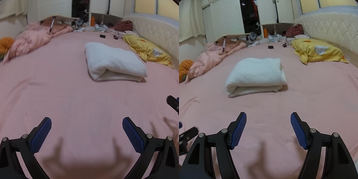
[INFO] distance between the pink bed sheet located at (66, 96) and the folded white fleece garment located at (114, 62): 0.19 m
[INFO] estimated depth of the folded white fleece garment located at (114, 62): 0.26 m
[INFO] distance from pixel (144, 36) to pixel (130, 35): 0.30 m
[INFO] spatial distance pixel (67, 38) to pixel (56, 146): 0.95 m
